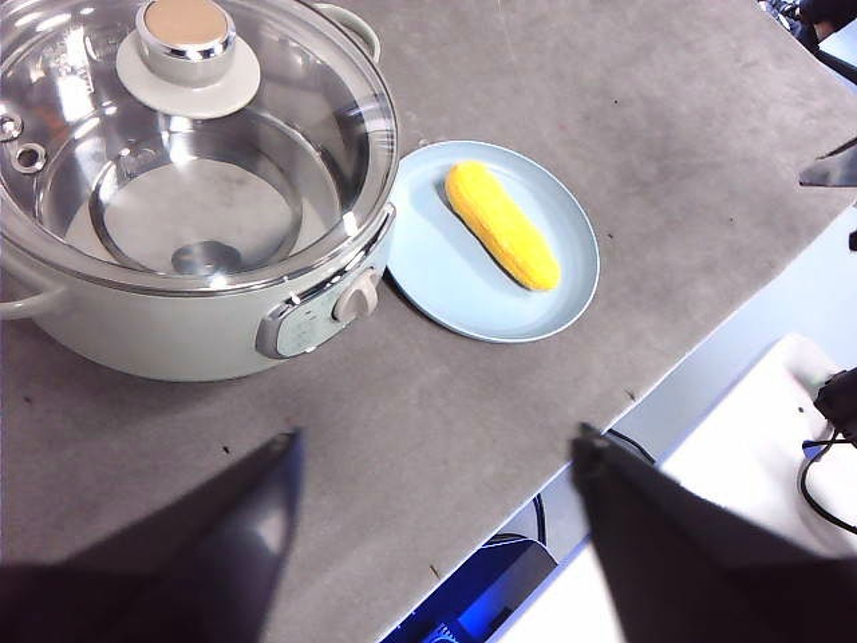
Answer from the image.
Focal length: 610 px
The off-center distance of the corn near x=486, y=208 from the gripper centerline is forty-one millimetres to the right.
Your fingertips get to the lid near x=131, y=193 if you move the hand two hundred fourteen millimetres to the left, six millimetres up and three hundred seventeen millimetres forward.
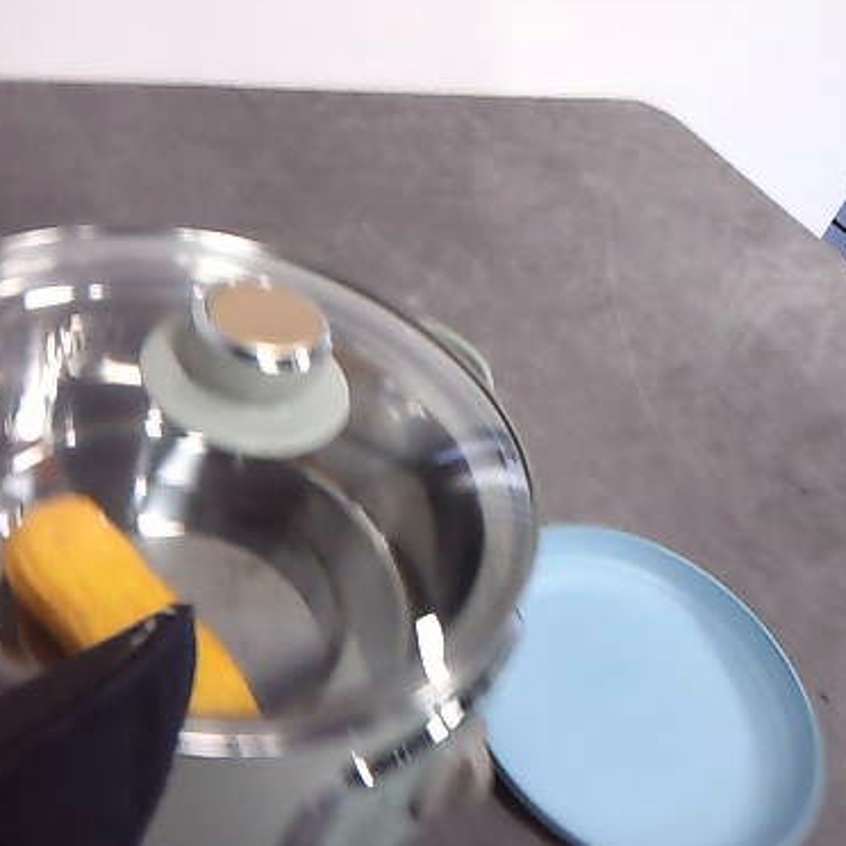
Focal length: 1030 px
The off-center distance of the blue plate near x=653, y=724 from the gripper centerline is fifty-five millimetres to the right.
